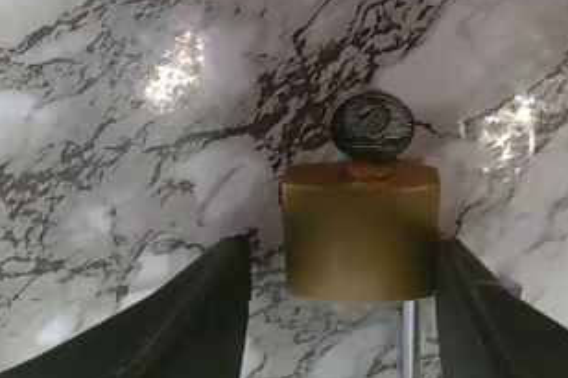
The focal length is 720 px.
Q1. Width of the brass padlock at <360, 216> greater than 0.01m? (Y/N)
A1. Y

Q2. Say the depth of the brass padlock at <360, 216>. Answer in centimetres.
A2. That's 13.5cm.

